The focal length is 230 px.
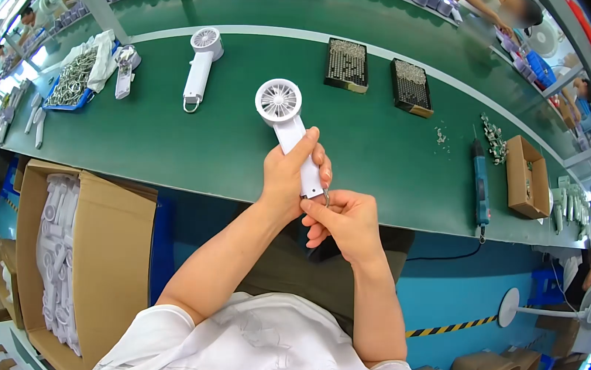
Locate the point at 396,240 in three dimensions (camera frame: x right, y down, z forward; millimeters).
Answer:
(232, 125, 471)

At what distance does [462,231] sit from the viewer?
388 millimetres

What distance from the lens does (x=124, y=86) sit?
360 mm

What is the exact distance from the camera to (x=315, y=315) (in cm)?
38.2

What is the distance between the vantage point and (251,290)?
0.435m

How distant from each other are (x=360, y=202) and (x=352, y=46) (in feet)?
1.210

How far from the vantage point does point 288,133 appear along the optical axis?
0.315m

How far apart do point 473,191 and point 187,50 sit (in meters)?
0.739

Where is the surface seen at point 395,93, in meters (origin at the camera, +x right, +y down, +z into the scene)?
(0.216, -0.198, 0.426)

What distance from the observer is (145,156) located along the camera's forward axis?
1.267 ft

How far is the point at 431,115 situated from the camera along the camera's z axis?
1.389ft

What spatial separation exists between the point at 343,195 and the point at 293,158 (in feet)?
0.296

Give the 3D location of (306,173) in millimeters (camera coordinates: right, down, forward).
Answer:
(15, -15, 312)

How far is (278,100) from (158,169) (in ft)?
0.876

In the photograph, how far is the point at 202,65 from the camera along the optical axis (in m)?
0.382

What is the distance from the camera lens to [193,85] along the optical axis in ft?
1.234
